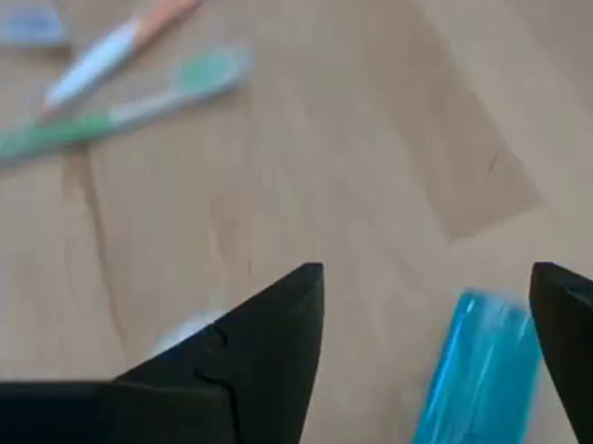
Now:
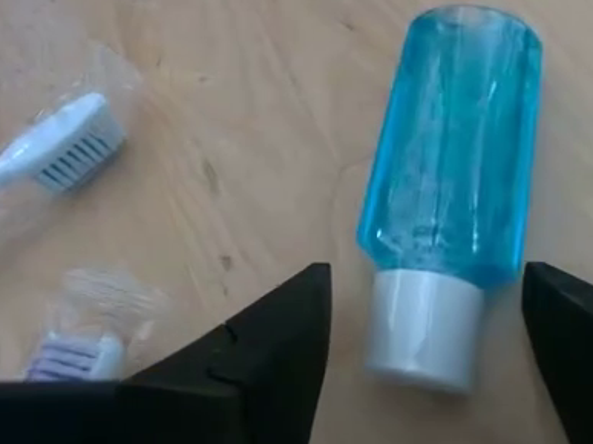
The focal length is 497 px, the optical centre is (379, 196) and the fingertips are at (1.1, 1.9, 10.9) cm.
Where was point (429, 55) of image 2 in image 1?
[459, 333]
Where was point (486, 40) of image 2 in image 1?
[492, 324]
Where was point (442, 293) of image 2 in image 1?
out of view
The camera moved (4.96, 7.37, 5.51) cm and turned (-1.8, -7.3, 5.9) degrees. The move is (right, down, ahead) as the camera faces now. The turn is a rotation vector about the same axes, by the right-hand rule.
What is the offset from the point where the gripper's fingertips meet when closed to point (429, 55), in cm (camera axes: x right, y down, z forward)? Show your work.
Match in image 1: (459, 333)
Lens distortion: small
Without the rotation = (459, 333) rotated by (1.8, 7.3, -5.9) degrees = (538, 308)
Shift in y = 308 − 55 = 253 px
Pixels from centre = 308 − 196 = 112 px
Depth = (focal length × move down − pixels from centre × move ahead) ÷ shift = (497 × 7.37 − 112 × 5.51) ÷ 253 = (3662.89 − 617.12) ÷ 253 = 3045.77 ÷ 253 = 12.0 cm
Right of the camera = (x − centre x) × depth ÷ focal length = (429 − 379) × 12.0 ÷ 497 = 1.2 cm
Down from the camera = (y − centre y) × depth ÷ focal length = (55 − 196) × 12.0 ÷ 497 = -3.4 cm
From the fingertips = (right, down, depth) − fingertips = (1.2, -3.4, 12.0) − (1.1, 1.9, 10.9) = (0.1, -5.3, 1.1) cm
Between the fingers? no
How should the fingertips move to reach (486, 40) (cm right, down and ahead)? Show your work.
Match in image 1: (492, 324)
Lens distortion: small
Without the rotation = (492, 324) rotated by (1.8, 7.3, -5.9) degrees = (572, 296)
Shift in y = 296 − 40 = 256 px
Pixels from centre = 296 − 196 = 100 px
Depth = (focal length × move down − pixels from centre × move ahead) ÷ shift = (497 × 7.37 − 100 × 5.51) ÷ 256 = (3662.89 − 551) ÷ 256 = 3111.89 ÷ 256 = 12.2 cm
Right of the camera = (x − centre x) × depth ÷ focal length = (486 − 379) × 12.2 ÷ 497 = 2.6 cm
Down from the camera = (y − centre y) × depth ÷ focal length = (40 − 196) × 12.2 ÷ 497 = -3.8 cm
From the fingertips = (right, down, depth) − fingertips = (2.6, -3.8, 12.2) − (1.1, 1.9, 10.9) = (1.5, -5.7, 1.3) cm
Between the fingers? no
